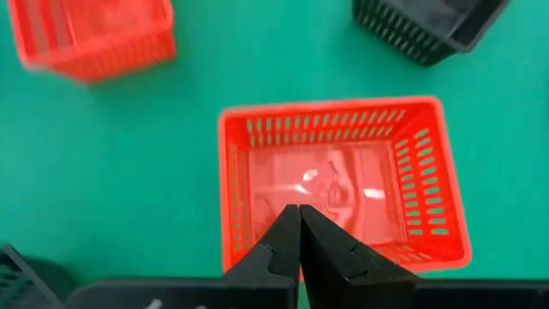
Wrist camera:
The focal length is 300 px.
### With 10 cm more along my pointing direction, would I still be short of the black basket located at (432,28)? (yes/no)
yes

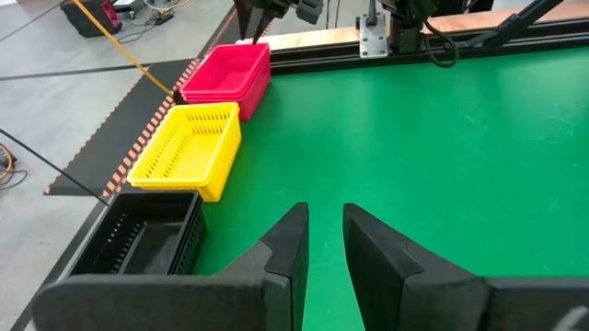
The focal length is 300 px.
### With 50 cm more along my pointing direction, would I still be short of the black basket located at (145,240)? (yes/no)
no

